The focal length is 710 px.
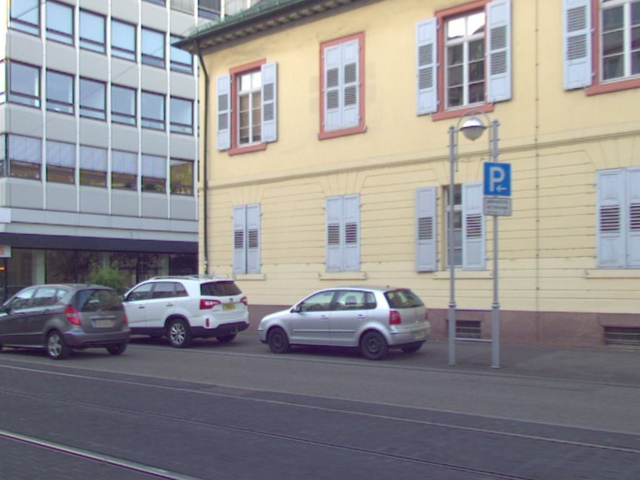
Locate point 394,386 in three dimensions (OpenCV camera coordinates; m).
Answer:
(1.11, 2.14, 10.68)

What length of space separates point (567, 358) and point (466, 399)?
5242 millimetres

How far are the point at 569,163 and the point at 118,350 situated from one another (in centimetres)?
1037

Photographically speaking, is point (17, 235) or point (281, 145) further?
point (17, 235)

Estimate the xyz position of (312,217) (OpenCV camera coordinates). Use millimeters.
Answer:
(-224, -597, 19829)

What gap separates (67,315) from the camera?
1413 centimetres

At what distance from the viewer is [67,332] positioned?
14.2 meters

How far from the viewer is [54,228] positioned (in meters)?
32.2

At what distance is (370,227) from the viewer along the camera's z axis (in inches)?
737

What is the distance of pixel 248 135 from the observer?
2161 centimetres

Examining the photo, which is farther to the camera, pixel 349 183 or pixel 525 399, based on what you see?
pixel 349 183

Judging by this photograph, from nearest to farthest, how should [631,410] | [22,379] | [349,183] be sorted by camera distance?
1. [631,410]
2. [22,379]
3. [349,183]

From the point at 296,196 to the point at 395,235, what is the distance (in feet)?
11.2

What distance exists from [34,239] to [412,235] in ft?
61.2

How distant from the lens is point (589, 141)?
1556 centimetres

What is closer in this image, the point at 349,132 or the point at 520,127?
the point at 520,127

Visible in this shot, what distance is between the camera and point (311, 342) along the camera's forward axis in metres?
14.9

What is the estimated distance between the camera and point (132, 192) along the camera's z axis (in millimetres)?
35555

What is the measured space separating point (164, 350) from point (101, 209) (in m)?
18.9

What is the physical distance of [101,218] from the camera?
33991mm

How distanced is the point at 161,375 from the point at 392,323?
456 cm

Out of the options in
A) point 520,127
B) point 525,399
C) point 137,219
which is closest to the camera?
point 525,399

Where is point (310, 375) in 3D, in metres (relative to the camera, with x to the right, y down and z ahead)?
(-0.17, 2.27, 12.18)
